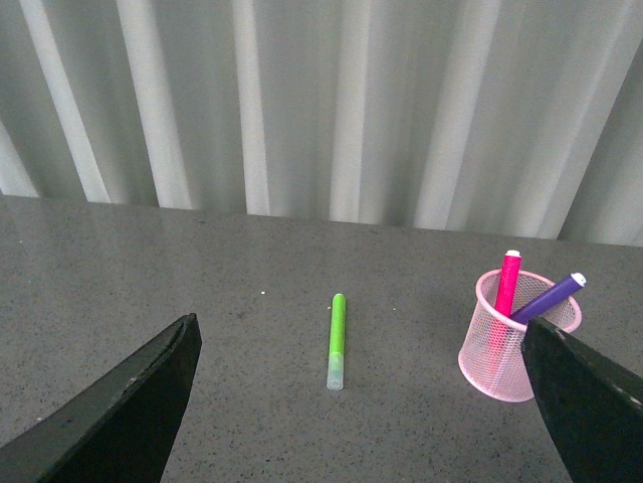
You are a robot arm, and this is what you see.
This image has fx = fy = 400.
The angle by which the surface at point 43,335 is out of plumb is 90 deg.
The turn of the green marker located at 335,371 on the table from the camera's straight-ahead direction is 2 deg.
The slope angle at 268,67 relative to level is 88 deg.
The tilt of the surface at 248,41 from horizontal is 84 deg.
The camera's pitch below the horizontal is 31 deg.
